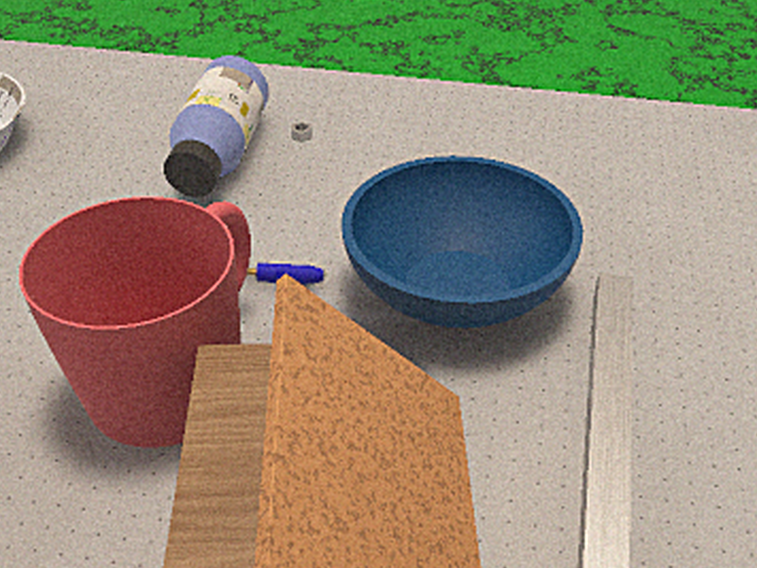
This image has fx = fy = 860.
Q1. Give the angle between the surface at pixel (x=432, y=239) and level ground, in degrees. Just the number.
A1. 39

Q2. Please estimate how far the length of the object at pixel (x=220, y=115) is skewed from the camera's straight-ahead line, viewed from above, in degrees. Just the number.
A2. 9

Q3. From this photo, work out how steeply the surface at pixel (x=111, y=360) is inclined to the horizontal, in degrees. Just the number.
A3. 86

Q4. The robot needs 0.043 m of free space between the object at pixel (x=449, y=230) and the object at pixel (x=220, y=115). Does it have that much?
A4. yes

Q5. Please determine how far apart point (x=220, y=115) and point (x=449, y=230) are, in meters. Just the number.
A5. 0.151

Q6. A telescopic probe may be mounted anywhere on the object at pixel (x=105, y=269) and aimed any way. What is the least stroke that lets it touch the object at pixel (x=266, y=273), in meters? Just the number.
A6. 0.023

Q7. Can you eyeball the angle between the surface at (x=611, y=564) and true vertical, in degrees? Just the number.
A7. 90

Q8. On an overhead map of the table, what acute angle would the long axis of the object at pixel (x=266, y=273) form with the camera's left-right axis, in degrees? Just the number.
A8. 5

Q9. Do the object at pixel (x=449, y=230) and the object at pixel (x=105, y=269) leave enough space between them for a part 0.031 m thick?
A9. yes

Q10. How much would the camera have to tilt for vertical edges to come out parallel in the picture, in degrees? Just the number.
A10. 41

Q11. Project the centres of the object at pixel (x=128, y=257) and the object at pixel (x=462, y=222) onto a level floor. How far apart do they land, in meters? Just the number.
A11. 0.158

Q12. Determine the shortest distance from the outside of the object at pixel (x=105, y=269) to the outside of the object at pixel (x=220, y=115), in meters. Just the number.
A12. 0.083

